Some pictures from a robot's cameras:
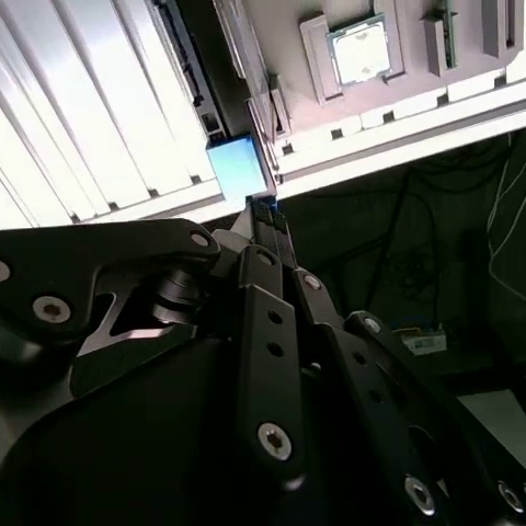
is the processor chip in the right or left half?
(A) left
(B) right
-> B
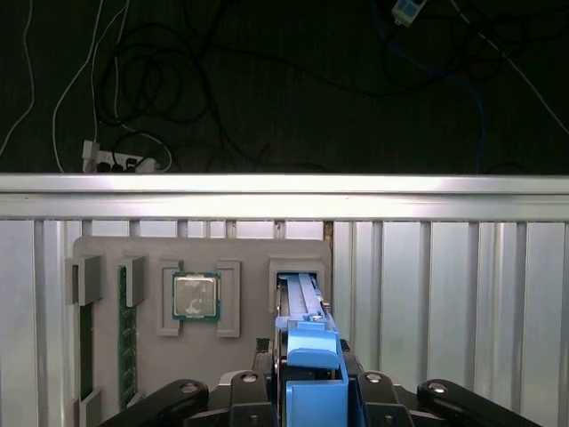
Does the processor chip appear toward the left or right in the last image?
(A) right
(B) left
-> B
